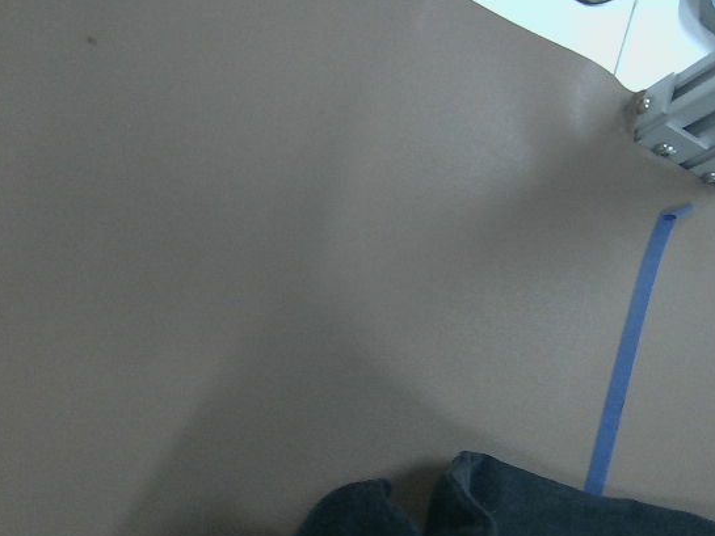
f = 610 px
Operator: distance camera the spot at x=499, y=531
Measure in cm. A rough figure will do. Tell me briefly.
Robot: Along the camera's viewing axis, the spot at x=499, y=531 is 24 centimeters out.
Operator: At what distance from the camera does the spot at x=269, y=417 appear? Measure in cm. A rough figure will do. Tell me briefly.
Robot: From the viewpoint of this photo, the spot at x=269, y=417 is 24 centimeters away.
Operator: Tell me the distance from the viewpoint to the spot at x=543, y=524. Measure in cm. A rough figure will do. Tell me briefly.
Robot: Looking through the camera, the spot at x=543, y=524 is about 25 centimeters away.
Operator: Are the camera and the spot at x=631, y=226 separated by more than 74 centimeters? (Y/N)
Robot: N
